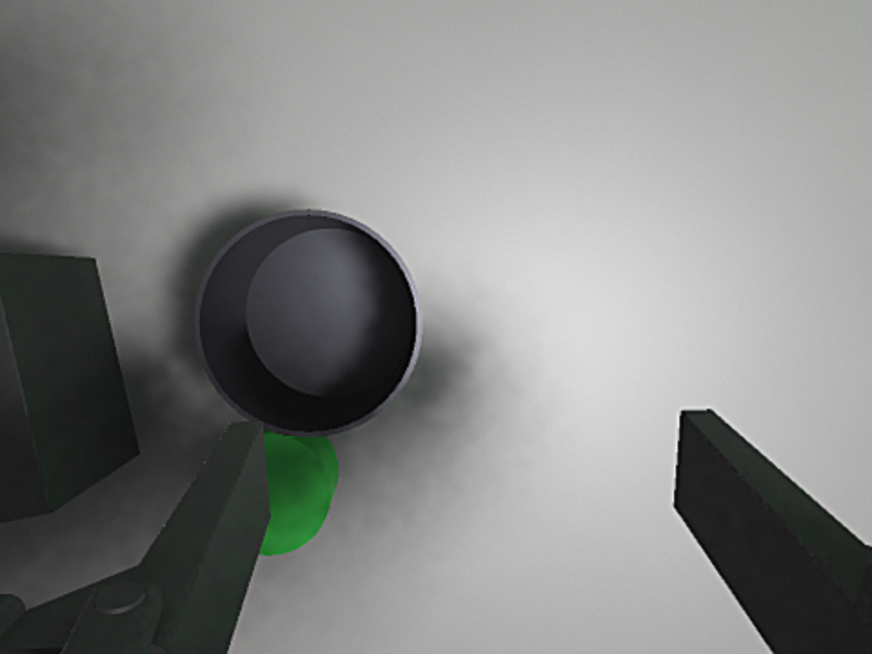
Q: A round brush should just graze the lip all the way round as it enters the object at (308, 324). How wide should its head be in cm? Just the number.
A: 6
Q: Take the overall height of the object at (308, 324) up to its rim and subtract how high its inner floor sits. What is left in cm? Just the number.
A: 6
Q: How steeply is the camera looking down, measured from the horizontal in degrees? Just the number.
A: 86
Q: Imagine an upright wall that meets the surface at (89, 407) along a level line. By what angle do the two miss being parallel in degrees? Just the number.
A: 0
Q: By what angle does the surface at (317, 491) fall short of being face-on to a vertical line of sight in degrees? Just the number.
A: 0
